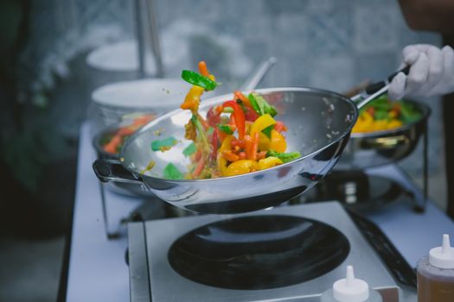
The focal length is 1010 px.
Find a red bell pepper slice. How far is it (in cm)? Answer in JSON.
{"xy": [237, 117], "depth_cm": 149.9}
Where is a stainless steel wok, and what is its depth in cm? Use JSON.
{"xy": [254, 188], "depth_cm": 136.4}
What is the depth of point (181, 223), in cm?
162.8
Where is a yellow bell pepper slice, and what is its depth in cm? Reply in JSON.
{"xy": [221, 158], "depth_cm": 147.0}
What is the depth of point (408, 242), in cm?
170.9
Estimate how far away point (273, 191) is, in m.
1.393
